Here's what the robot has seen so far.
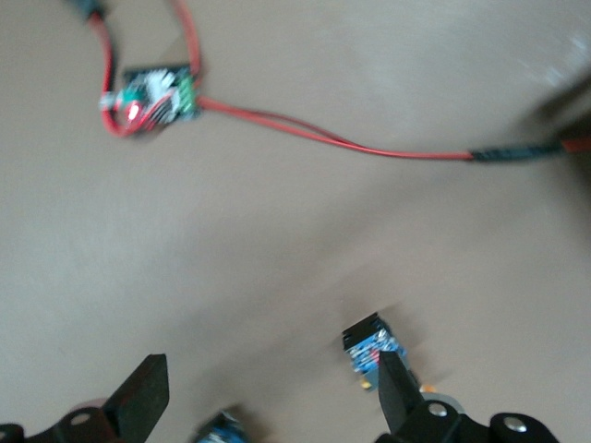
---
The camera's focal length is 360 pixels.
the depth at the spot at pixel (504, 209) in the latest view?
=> roughly 25.4 centimeters
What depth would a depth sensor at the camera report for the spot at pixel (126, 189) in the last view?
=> roughly 26.2 centimeters
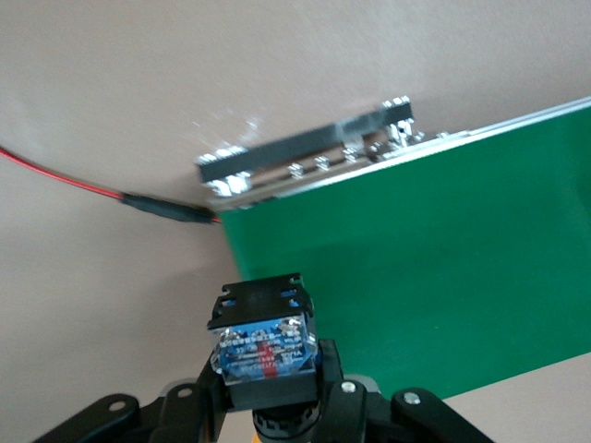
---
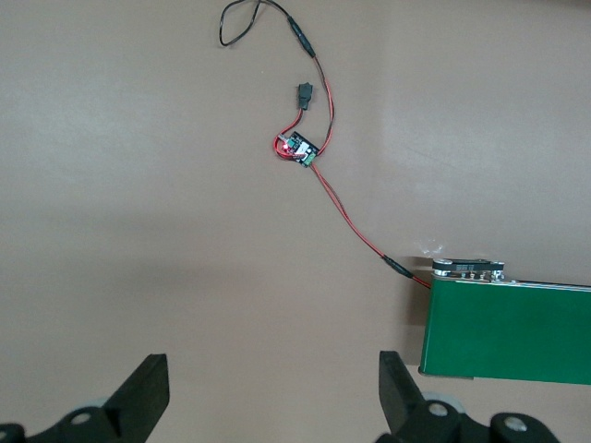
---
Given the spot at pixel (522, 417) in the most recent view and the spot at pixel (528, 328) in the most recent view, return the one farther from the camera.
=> the spot at pixel (528, 328) in the most recent view
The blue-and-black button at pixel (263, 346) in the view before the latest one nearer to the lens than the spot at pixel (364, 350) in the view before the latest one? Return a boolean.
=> true
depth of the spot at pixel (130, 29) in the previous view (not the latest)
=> roughly 20.9 centimeters
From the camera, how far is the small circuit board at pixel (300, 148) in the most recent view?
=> roughly 54.9 centimeters
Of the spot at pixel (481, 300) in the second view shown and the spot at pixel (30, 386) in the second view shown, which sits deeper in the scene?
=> the spot at pixel (30, 386) in the second view shown
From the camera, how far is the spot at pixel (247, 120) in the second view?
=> roughly 22.9 centimeters
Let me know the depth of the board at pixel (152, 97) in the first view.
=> roughly 23.7 centimeters
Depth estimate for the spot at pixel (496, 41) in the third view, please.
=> roughly 54.3 centimeters
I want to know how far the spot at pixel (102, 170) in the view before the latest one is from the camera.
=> roughly 22.7 centimeters
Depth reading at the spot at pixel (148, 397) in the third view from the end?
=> roughly 12.9 centimeters
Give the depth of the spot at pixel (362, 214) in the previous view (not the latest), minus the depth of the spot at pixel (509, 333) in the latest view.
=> -35.1 centimeters
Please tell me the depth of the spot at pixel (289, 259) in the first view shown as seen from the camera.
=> roughly 26.9 centimeters
